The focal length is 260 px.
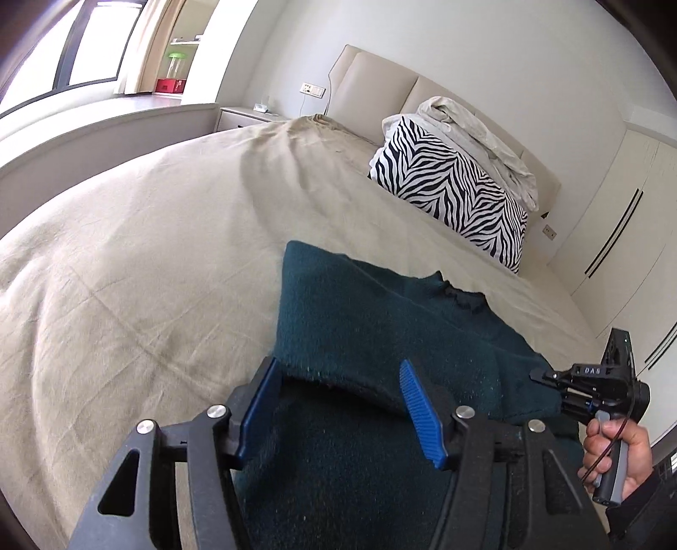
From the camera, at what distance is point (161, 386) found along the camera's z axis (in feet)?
0.399

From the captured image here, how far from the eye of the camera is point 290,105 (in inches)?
62.01

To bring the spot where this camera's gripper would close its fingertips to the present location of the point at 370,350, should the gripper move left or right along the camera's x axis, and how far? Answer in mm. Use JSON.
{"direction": "right", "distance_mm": 24}

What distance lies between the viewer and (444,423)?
0.069 m

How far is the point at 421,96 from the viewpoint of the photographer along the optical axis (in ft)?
4.160

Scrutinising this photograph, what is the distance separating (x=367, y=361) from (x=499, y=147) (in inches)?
38.96

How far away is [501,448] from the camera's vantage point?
0.189 ft

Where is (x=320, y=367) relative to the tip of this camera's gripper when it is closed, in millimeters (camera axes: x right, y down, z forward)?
(-12, 15, 34)

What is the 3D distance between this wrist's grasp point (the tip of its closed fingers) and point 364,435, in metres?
0.071

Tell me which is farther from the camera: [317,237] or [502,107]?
[502,107]

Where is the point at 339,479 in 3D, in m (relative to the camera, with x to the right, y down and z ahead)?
(0.000, 0.115, 0.128)

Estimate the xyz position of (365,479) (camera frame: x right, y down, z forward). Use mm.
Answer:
(17, 120, 134)

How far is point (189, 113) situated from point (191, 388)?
162.3cm

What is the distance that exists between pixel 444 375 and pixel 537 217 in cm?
222.3

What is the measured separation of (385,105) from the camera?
134.5 centimetres

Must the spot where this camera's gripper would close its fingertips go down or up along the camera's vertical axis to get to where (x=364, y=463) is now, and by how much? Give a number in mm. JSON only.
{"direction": "down", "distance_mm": 77}

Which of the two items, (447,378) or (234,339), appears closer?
(234,339)

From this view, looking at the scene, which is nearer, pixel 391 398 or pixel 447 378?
pixel 391 398

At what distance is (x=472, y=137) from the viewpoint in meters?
0.750

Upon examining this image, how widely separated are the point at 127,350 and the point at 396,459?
197 mm

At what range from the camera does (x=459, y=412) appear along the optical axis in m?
0.073

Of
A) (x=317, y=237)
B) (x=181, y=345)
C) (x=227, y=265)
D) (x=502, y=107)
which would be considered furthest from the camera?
(x=502, y=107)

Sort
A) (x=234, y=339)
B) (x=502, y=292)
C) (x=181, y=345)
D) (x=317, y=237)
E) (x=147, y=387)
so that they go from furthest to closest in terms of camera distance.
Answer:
(x=502, y=292) > (x=317, y=237) > (x=234, y=339) > (x=181, y=345) > (x=147, y=387)

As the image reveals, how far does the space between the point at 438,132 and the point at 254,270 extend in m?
0.873

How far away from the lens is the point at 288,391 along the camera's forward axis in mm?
155

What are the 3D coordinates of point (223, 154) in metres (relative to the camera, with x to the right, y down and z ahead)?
(-0.215, -0.254, 0.396)

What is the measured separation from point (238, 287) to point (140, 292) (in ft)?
0.275
